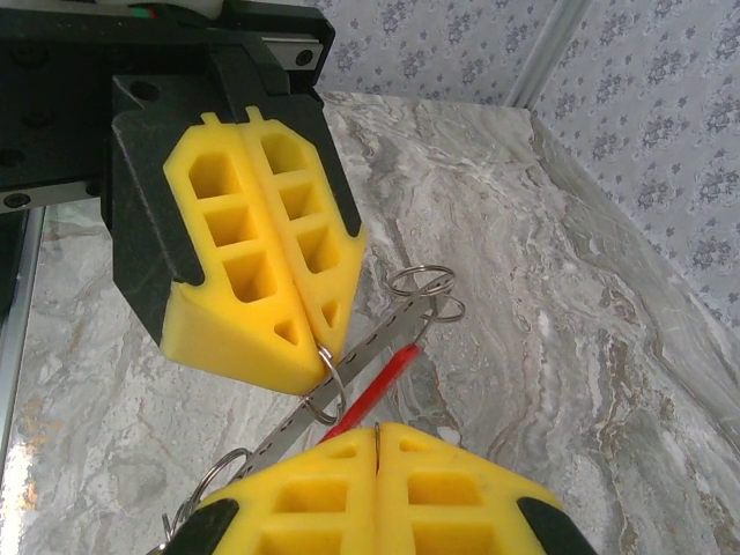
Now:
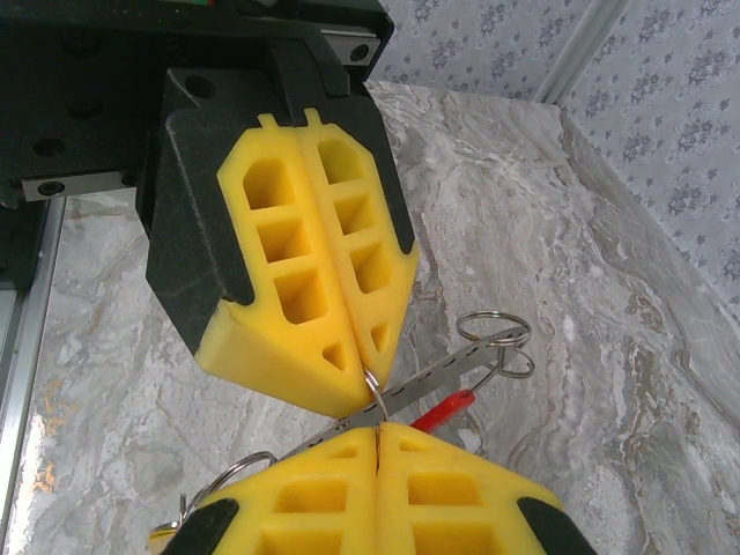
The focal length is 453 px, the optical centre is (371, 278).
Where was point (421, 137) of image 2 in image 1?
[394, 145]
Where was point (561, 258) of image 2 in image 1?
[535, 256]
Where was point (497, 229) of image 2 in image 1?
[471, 231]
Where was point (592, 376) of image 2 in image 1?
[568, 369]
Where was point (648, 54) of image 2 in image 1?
[609, 57]
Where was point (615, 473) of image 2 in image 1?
[593, 461]
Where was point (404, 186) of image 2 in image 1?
[378, 194]
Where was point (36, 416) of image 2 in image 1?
[17, 436]
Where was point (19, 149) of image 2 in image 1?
moved
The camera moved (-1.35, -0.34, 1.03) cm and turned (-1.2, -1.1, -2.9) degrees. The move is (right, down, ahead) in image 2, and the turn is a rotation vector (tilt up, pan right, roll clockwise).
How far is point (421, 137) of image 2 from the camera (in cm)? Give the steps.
In image 1: (394, 145)
Lens distortion: small
With the camera's turn undone = (394, 145) rotated by (1.2, 1.1, 2.9) degrees = (410, 136)
Shift in x = 410 - 421 = -11 px
Pixels from centre = 410 - 371 = 39 px
Depth = (focal length * move right - pixels from centre * move ahead) / shift = (453 * (-1.35) - 39 * 1.03) / (-11) = (-611.55 - 40.17) / (-11) = -651.72 / (-11) = 59.2 cm
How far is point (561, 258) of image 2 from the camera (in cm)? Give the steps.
In image 1: (535, 256)
Lens distortion: small
With the camera's turn undone = (535, 256) rotated by (1.2, 1.1, 2.9) degrees = (546, 255)
Shift in x = 546 - 561 = -15 px
Pixels from centre = 546 - 371 = 175 px
Depth = (focal length * move right - pixels from centre * move ahead) / shift = (453 * (-1.35) - 175 * 1.03) / (-15) = (-611.55 - 180.25) / (-15) = -791.8 / (-15) = 52.8 cm
